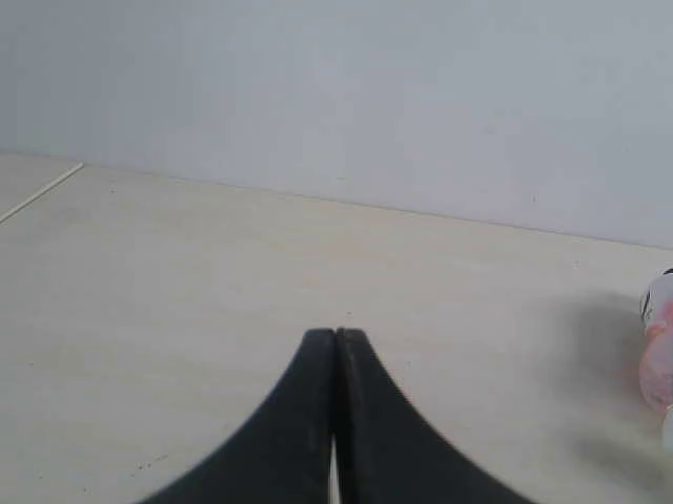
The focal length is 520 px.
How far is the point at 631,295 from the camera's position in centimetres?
56.8

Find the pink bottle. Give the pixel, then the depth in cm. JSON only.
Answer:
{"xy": [659, 348], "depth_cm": 40.8}

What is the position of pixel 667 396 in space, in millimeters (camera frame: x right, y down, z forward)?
(248, 125, 390)

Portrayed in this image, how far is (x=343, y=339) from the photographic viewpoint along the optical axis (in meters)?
0.109

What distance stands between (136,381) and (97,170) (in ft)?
1.352

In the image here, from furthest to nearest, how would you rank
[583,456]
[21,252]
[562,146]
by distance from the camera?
[562,146], [21,252], [583,456]

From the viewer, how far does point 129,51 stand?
633mm

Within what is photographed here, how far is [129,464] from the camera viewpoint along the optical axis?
1.038 ft

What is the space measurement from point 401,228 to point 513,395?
28.0 centimetres

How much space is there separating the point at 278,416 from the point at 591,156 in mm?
658

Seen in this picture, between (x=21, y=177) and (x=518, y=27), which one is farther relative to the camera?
(x=21, y=177)

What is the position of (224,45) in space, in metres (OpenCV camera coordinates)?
(-0.131, -0.217, 0.617)

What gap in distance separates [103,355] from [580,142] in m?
0.567

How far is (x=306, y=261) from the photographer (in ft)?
1.803

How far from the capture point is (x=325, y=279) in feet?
1.715

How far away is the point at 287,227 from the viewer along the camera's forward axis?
61.5 cm

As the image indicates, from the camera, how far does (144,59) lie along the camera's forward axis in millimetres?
635

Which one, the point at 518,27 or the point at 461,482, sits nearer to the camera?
the point at 461,482
